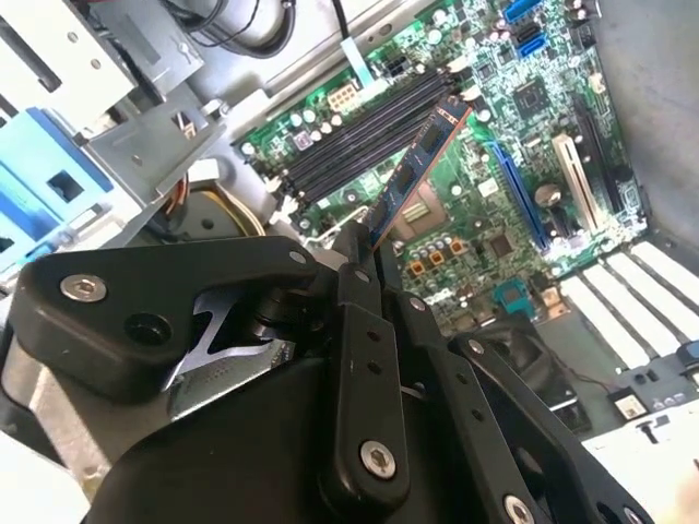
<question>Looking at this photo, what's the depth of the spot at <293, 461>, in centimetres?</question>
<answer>6.4</answer>
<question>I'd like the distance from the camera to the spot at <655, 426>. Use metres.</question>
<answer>0.247</answer>
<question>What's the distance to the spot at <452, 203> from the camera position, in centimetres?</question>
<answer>34.2</answer>
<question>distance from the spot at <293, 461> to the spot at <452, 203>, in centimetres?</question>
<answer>30.2</answer>
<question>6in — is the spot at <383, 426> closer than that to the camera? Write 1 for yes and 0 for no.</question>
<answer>1</answer>
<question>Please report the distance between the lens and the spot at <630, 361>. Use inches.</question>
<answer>11.3</answer>
